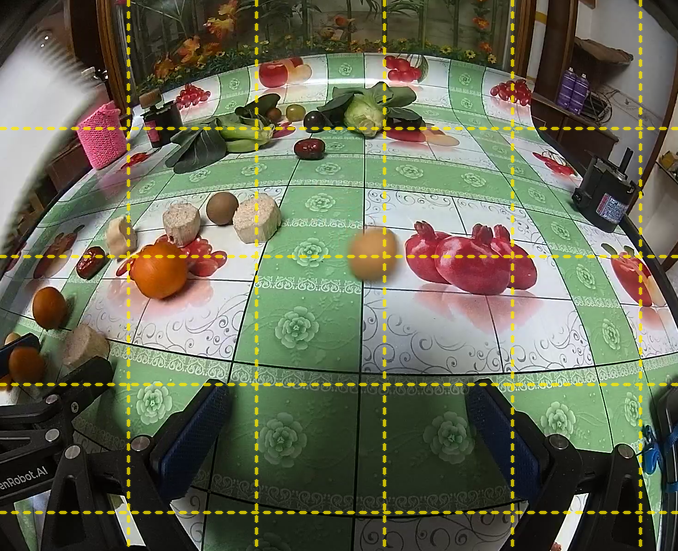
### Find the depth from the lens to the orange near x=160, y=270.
Close to 126 mm.

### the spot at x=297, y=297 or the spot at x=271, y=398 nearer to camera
The spot at x=271, y=398 is closer to the camera.

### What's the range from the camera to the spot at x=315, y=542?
Maybe 69 mm.

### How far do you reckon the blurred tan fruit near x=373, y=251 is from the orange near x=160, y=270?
Somewhere around 109 mm.

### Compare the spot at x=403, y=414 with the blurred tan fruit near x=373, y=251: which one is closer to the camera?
The spot at x=403, y=414.

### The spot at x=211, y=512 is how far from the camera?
Approximately 75 mm.

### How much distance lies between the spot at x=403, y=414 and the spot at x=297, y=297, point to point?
Around 76 mm, point to point.

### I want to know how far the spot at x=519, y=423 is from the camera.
Depth: 67 mm.

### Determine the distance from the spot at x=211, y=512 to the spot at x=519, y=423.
Estimated: 118 mm.

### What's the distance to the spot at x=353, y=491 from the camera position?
That's 83 mm.

